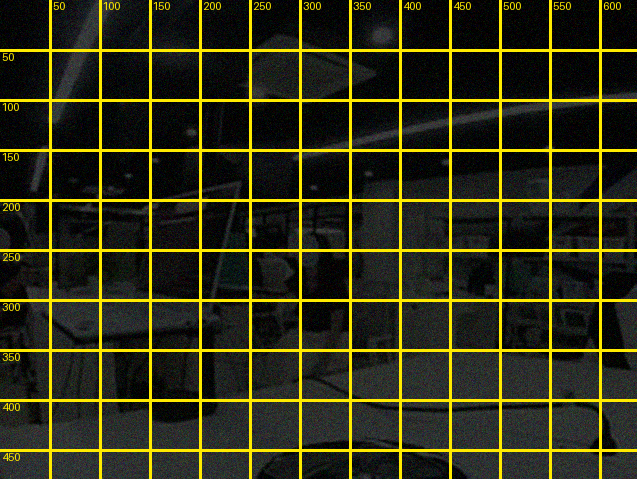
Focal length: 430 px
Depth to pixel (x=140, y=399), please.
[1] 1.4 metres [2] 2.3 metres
2
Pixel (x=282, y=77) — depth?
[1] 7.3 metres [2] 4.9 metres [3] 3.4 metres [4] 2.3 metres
3
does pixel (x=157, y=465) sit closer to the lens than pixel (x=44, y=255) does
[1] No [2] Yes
2
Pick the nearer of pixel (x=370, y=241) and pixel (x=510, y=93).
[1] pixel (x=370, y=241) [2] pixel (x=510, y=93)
2
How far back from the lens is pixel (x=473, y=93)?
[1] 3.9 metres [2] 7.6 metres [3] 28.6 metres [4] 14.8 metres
1
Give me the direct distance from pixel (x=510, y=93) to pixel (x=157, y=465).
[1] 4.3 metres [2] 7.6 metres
1
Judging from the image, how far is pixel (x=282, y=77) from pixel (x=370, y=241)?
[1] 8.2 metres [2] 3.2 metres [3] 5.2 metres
2
